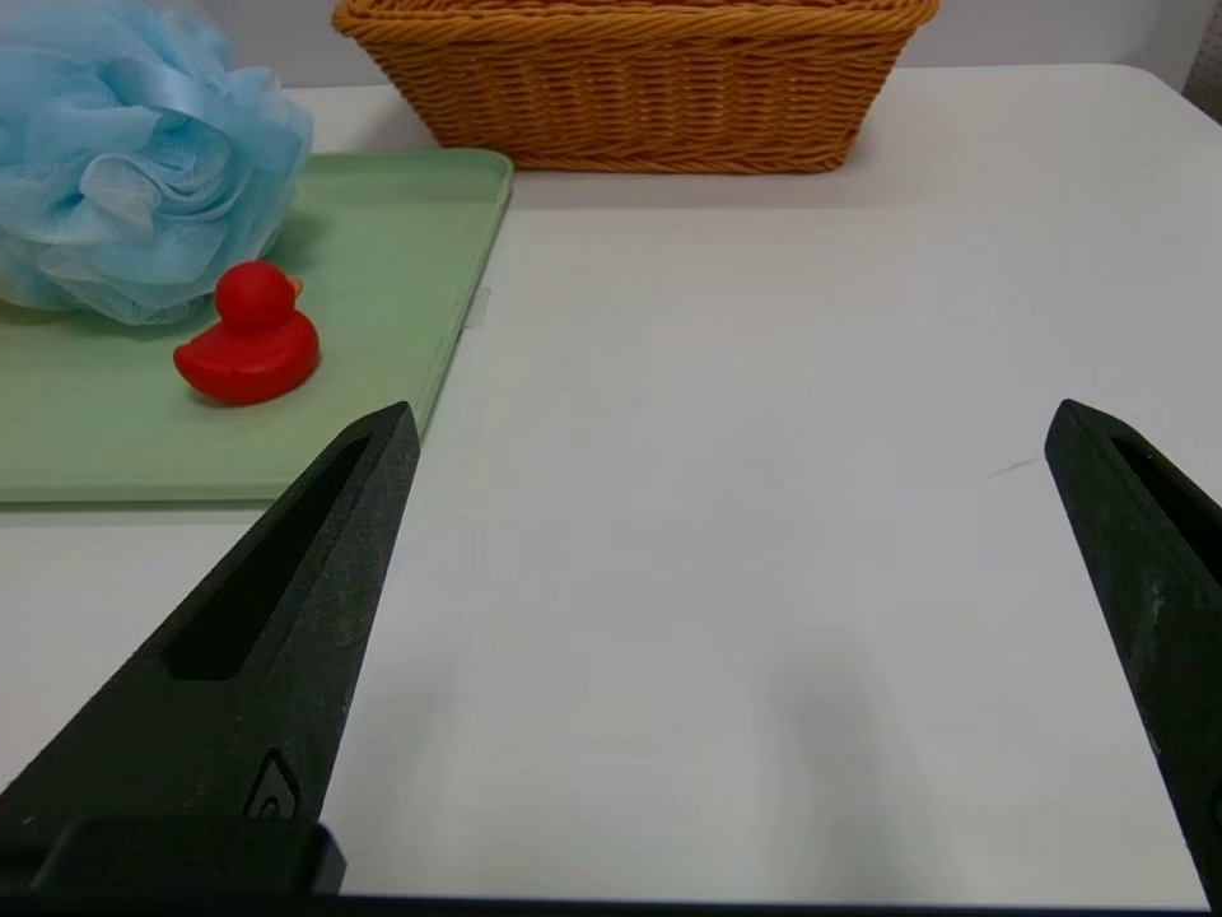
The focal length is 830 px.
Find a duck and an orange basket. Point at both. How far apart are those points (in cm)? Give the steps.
Duck: at (246, 341), depth ≈ 29.7 cm
Orange basket: at (633, 82), depth ≈ 40.3 cm
Gap across the image ≈ 19.8 cm
Depth gap = 40.3 - 29.7 = 10.6 cm
Total distance = √(gap across the image² + depth gap²) = √(19.8² + 10.6²) = 22.5 cm
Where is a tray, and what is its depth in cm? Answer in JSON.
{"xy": [91, 447], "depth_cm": 29.1}
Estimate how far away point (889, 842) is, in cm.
18.1
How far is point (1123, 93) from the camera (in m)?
0.52
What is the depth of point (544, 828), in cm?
18.6
